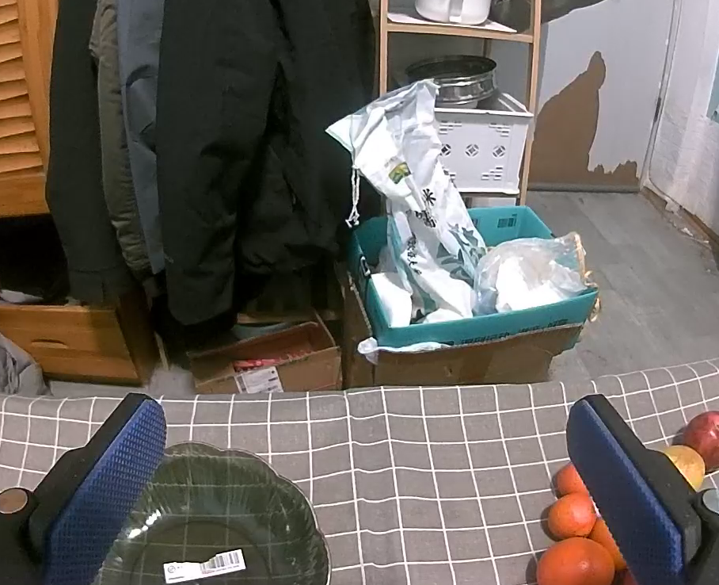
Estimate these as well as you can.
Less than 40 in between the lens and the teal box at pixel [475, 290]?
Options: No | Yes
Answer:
Yes
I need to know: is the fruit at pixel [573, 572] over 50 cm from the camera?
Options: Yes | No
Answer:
No
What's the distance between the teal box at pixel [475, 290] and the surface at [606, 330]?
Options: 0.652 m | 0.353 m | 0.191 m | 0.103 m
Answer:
0.652 m
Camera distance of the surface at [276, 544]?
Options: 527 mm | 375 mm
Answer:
375 mm
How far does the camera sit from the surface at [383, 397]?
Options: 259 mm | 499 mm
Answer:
499 mm
